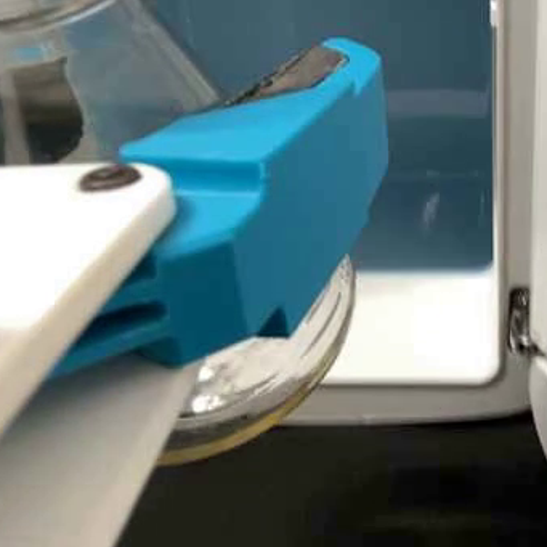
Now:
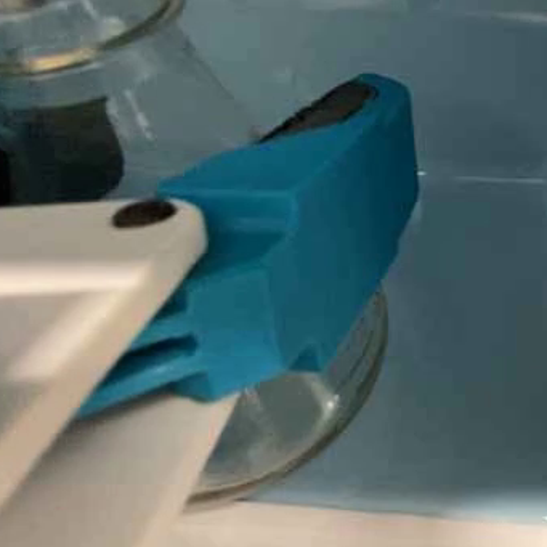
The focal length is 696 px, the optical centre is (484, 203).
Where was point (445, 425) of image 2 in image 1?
[444, 261]
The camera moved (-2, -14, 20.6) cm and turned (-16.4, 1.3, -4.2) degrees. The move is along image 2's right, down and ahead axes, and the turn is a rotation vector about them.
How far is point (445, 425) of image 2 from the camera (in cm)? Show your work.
In image 1: (444, 261)
Lens distortion: small
Corrected for the turn = (444, 261) rotated by (16.4, -1.3, 4.2) degrees = (430, 56)
Disparity in y = 56 - 425 = -369 px
Pixels from centre = 56 - 203 = -147 px
Depth = (focal length * move down - pixels from centre * move ahead) / disparity = (696 * (-14) - (-147) * 20.6) / (-369) = (-9744 - (-3028.2)) / (-369) = -6715.8 / (-369) = 18.2 cm
